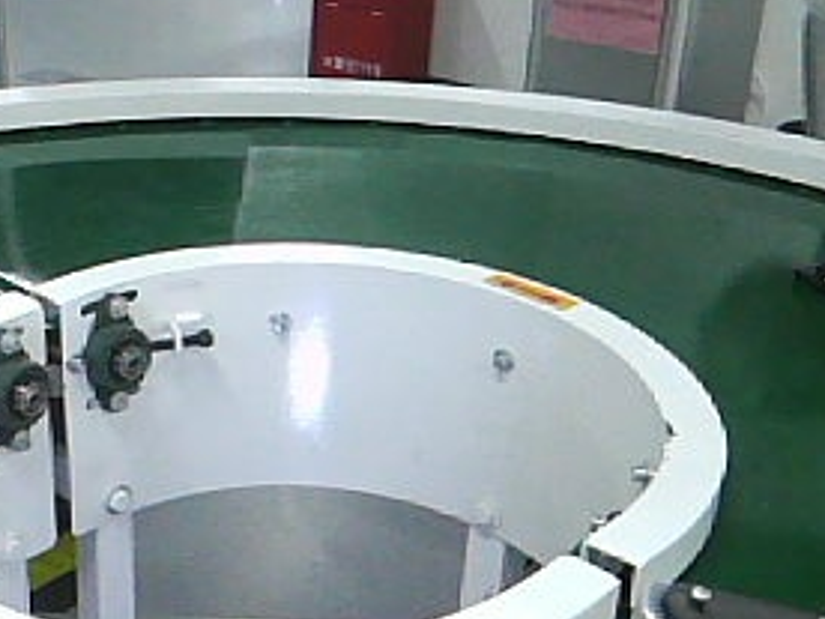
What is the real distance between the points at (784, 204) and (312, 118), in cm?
54.1
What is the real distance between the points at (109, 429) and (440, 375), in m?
0.29
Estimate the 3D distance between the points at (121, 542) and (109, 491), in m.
0.06
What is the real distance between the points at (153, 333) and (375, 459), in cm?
23.9
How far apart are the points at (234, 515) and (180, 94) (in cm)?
81.8
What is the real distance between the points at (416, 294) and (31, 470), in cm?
36.0
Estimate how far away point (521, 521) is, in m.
1.27
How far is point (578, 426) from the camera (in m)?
1.17
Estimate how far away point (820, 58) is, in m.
2.14
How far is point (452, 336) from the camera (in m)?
1.25
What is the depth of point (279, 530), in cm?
240.0
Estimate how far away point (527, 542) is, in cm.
126.8
